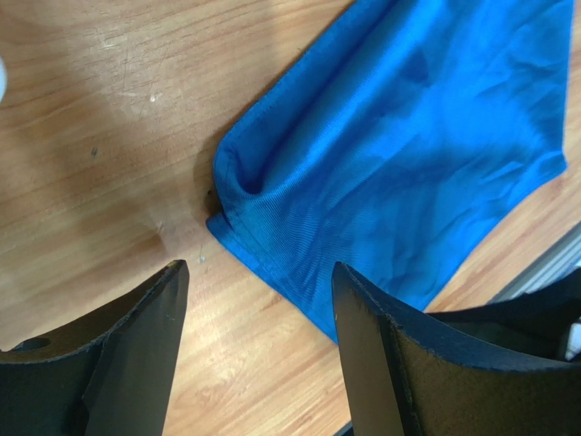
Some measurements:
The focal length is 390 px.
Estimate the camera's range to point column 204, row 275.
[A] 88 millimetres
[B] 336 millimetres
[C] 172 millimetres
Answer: C
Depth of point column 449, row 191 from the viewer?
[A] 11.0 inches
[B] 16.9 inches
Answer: A
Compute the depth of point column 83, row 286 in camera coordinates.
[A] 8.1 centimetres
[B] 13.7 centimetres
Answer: B
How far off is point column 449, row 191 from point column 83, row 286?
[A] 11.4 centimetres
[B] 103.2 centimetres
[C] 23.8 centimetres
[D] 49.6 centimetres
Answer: C
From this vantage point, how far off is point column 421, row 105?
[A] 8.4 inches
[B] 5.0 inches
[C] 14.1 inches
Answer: A
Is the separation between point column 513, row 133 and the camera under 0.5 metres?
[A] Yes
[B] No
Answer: A
